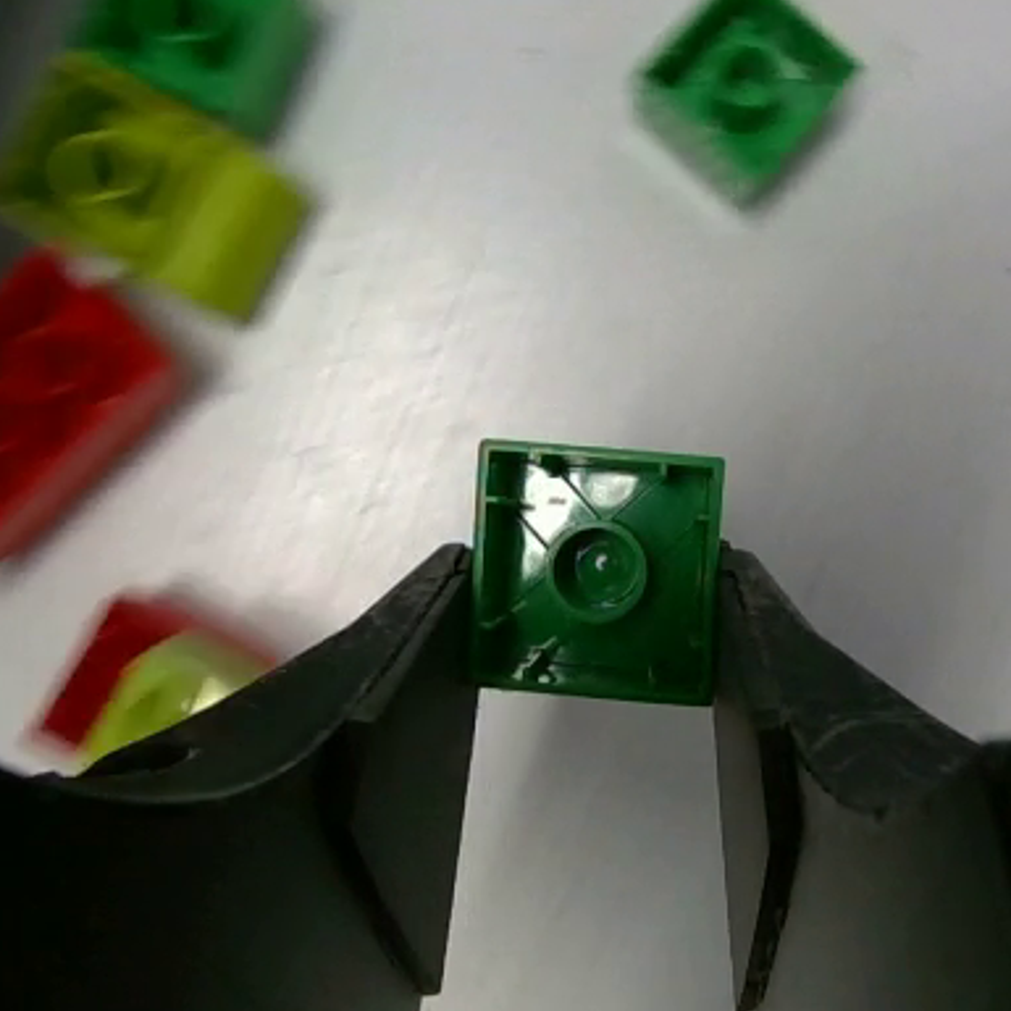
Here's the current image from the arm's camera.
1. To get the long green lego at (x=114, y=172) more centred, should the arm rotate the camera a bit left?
Yes
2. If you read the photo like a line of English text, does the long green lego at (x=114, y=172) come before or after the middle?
Before
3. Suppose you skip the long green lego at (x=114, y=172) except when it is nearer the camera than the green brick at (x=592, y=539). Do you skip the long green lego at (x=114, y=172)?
Yes
